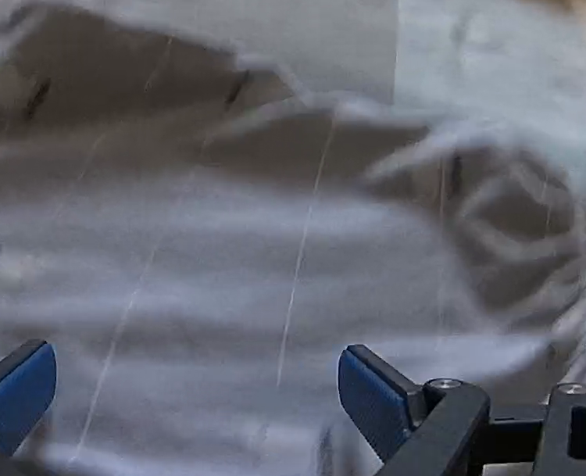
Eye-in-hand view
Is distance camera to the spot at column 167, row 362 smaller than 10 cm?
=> No
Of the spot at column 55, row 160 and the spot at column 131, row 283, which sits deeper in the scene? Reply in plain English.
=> Given the spot at column 55, row 160 and the spot at column 131, row 283, the farther one from the lens is the spot at column 55, row 160.
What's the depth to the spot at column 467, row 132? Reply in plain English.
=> The spot at column 467, row 132 is at a depth of 23.9 cm.
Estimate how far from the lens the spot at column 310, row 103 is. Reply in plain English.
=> The camera depth at the spot at column 310, row 103 is 25.1 cm.
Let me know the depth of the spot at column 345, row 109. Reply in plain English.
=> From the lens, the spot at column 345, row 109 is about 25.1 cm away.
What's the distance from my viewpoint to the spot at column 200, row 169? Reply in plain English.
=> Relative to the camera, the spot at column 200, row 169 sits at a depth of 22.4 cm.
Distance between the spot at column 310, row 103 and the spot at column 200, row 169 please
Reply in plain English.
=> The actual distance between the spot at column 310, row 103 and the spot at column 200, row 169 is close to 6.1 cm.
